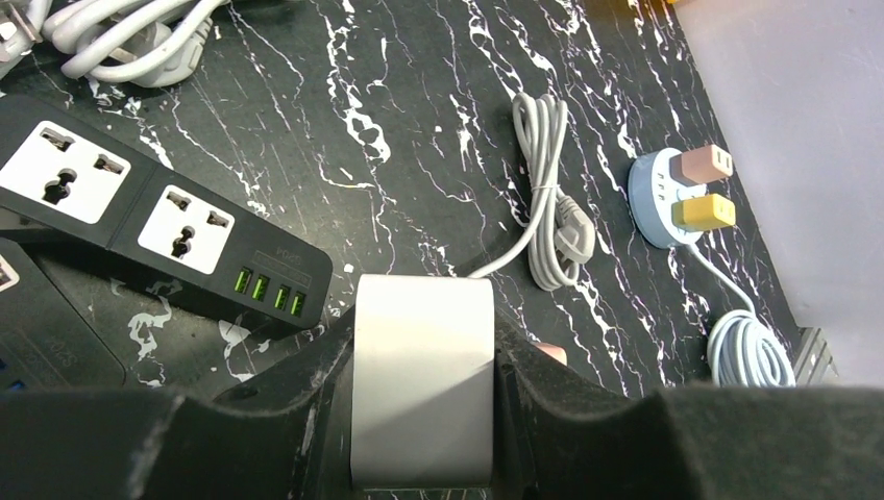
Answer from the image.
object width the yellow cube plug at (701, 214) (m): 0.034
